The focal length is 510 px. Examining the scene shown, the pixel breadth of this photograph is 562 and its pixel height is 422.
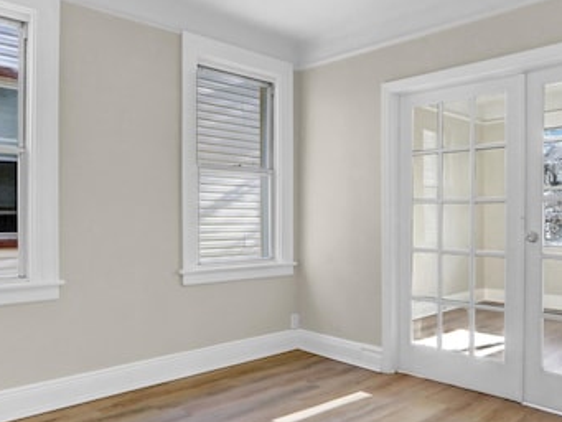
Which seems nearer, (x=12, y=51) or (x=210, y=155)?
(x=12, y=51)

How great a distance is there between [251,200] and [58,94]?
5.38ft

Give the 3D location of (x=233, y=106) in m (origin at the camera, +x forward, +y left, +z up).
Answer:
(4.21, 0.36, 0.84)

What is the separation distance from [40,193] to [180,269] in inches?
41.3

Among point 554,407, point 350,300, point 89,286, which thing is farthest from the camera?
point 350,300

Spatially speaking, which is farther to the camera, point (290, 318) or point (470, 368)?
point (290, 318)

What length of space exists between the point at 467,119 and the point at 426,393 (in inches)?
72.7

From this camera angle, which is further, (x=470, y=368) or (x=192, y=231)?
(x=192, y=231)

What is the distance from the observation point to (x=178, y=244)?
3.81 meters

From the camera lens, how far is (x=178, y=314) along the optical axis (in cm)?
380

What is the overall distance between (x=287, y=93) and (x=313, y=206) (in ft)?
3.31

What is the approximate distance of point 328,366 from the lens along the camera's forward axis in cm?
392

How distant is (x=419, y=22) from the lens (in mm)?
3538

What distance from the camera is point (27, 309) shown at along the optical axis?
10.4 feet

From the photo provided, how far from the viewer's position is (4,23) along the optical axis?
10.5ft

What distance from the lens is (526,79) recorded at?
3014mm

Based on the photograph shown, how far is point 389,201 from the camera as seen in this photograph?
12.3 ft

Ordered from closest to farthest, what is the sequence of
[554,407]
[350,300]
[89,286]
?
1. [554,407]
2. [89,286]
3. [350,300]

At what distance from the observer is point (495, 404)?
9.81 ft

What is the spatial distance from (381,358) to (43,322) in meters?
2.25

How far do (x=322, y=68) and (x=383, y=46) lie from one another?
653mm

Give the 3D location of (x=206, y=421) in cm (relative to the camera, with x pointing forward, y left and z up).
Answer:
(298, 41, -120)

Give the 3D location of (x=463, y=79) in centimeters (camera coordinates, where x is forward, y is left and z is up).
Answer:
(330, -123, 88)
